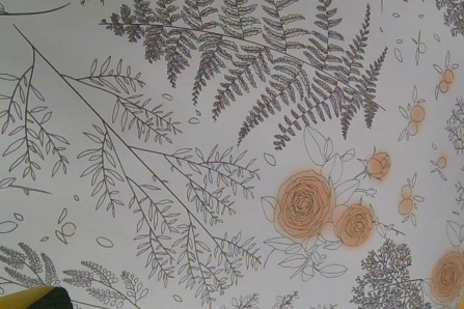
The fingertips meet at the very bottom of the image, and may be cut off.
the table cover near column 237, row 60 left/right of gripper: left
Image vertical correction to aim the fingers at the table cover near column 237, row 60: up
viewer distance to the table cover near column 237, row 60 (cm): 20.0
